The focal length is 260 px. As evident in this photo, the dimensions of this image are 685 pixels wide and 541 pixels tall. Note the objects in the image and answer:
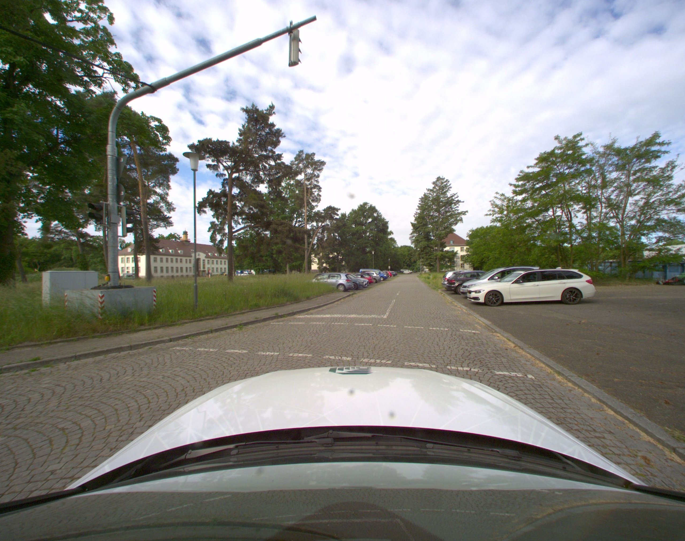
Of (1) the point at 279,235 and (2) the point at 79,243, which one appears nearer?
(1) the point at 279,235

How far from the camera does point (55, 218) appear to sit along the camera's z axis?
15.7 meters

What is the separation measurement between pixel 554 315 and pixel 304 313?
8.62 metres

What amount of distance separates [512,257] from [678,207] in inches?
350

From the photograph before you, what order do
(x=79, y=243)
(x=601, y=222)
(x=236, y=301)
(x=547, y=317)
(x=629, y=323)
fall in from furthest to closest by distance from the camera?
(x=79, y=243)
(x=601, y=222)
(x=236, y=301)
(x=547, y=317)
(x=629, y=323)

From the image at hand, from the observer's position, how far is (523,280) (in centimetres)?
1183

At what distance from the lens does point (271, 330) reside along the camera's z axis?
7.28m

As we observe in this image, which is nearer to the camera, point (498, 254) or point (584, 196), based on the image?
point (584, 196)

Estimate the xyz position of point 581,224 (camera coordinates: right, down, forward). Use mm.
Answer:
(15402, -2880, 16342)

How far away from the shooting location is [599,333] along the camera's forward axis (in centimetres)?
579

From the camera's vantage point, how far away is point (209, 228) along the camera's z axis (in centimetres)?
6577

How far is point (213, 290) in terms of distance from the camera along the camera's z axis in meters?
10.9

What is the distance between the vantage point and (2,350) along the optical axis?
540 cm

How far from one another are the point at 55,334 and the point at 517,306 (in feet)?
46.7

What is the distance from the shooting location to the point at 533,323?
7110 millimetres

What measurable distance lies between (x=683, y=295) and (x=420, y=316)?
40.0 feet

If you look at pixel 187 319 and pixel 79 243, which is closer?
pixel 187 319

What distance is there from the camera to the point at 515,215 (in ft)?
59.8

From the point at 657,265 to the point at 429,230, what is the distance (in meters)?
62.5

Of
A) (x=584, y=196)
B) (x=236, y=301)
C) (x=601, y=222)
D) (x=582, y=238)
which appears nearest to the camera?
(x=236, y=301)

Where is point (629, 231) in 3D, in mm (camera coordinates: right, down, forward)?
(18313, -2437, 16175)

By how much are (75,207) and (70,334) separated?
54.7ft

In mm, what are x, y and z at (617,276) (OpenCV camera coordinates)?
(20319, 454, 18765)
